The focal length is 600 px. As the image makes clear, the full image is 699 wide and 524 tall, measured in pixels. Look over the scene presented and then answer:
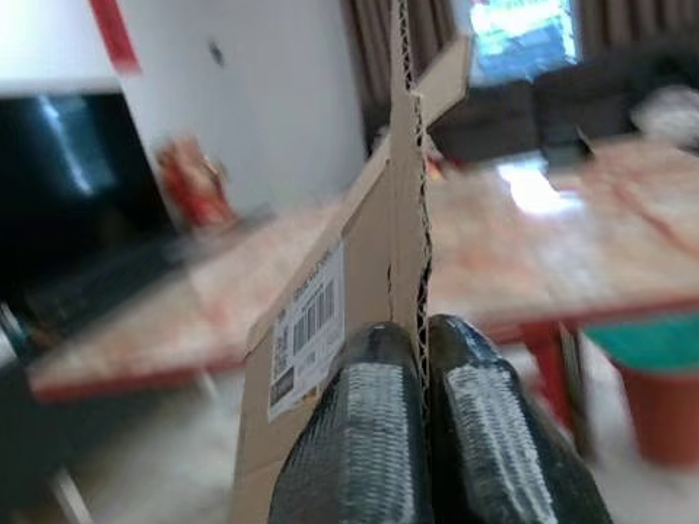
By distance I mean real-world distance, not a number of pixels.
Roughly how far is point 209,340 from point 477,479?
2.122 ft

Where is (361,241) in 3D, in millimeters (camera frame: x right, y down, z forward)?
(3, -5, 160)

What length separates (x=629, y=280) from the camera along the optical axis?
1.677 feet

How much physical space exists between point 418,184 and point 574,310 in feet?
1.415

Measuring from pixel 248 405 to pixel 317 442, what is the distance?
0.499 feet

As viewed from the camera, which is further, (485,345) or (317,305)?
(317,305)

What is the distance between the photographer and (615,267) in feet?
1.800

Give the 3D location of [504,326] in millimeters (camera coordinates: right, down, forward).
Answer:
(131, 55, 494)

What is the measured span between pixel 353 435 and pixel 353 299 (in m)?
0.092

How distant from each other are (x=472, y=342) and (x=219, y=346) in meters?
0.598

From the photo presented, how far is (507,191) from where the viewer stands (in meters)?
0.956

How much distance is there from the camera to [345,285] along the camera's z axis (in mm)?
162

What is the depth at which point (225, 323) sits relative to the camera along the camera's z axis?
28.45 inches

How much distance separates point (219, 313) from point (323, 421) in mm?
718

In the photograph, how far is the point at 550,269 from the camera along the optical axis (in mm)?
586

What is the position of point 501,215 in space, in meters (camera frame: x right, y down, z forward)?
(0.214, -0.065, 0.833)

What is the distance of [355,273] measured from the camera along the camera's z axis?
0.158 m

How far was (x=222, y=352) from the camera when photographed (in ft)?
2.058

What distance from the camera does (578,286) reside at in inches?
20.83
